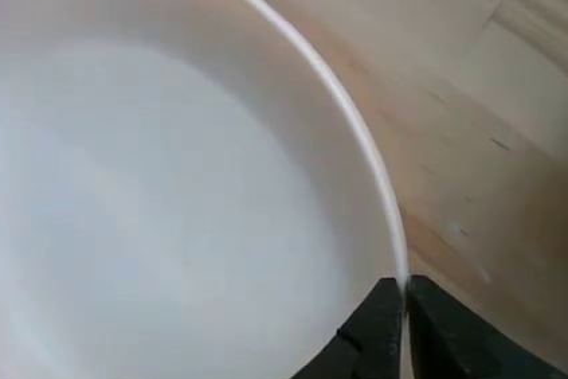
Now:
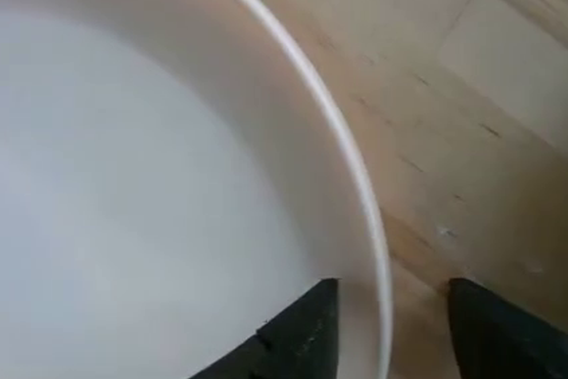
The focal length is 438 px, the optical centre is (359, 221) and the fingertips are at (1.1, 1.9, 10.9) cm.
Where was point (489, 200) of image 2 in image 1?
[496, 203]
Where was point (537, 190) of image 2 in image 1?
[538, 194]
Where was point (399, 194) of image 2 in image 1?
[415, 194]
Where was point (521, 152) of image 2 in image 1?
[525, 162]
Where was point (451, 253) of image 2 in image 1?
[464, 248]
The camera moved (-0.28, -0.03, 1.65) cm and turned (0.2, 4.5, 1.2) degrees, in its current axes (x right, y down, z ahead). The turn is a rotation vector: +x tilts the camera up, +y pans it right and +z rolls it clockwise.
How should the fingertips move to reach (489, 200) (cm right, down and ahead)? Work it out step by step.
Match in image 1: (496, 203)
Lens distortion: small
With the camera's turn undone = (496, 203) rotated by (-0.2, -4.5, -1.2) degrees = (459, 202)
Shift in x = 459 − 489 = -30 px
Pixels from centre = 459 − 359 = 100 px
Depth = (focal length × move right − pixels from centre × move ahead) ÷ shift = (438 × (-0.28) − 100 × 1.65) ÷ (-30) = (-122.64 − 165) ÷ (-30) = -287.64 ÷ (-30) = 9.6 cm
Right of the camera = (x − centre x) × depth ÷ focal length = (489 − 359) × 9.6 ÷ 438 = 2.8 cm
Down from the camera = (y − centre y) × depth ÷ focal length = (200 − 221) × 9.6 ÷ 438 = -0.5 cm
From the fingertips = (right, down, depth) − fingertips = (2.8, -0.5, 9.6) − (1.1, 1.9, 10.9) = (1.7, -2.4, -1.3) cm
Between the fingers? no
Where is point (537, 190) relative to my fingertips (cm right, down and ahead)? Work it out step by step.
Match in image 1: (538, 194)
Lens distortion: small
With the camera's turn undone = (538, 194) rotated by (-0.2, -4.5, -1.2) degrees = (498, 193)
Shift in x = 498 − 537 = -39 px
Pixels from centre = 498 − 359 = 139 px
Depth = (focal length × move right − pixels from centre × move ahead) ÷ shift = (438 × (-0.28) − 139 × 1.65) ÷ (-39) = (-122.64 − 229.35) ÷ (-39) = -351.99 ÷ (-39) = 9.0 cm
Right of the camera = (x − centre x) × depth ÷ focal length = (537 − 359) × 9.0 ÷ 438 = 3.7 cm
Down from the camera = (y − centre y) × depth ÷ focal length = (190 − 221) × 9.0 ÷ 438 = -0.6 cm
From the fingertips = (right, down, depth) − fingertips = (3.7, -0.6, 9.0) − (1.1, 1.9, 10.9) = (2.6, -2.5, -1.9) cm
Between the fingers? no
